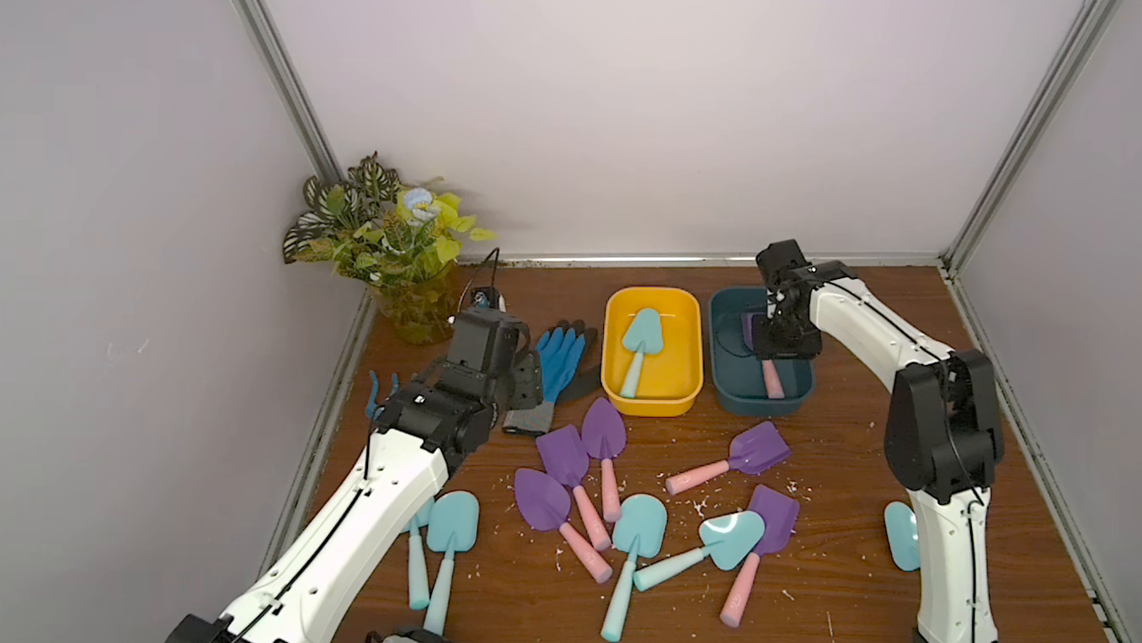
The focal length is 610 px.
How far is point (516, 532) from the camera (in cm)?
89.0
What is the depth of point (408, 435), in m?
0.523
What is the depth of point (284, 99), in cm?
95.0
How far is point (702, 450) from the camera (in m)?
0.976
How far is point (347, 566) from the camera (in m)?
0.443
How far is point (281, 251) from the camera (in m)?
0.954
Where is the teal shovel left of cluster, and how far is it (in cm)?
(645, 334), 110.5 cm
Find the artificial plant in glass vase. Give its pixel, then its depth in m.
(405, 239), 0.997 m
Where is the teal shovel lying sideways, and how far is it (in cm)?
(728, 538), 87.6 cm
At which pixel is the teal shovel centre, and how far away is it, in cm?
(637, 533), 88.1 cm
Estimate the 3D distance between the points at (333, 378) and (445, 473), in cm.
70.6
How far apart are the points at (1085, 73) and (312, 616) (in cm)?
117.1
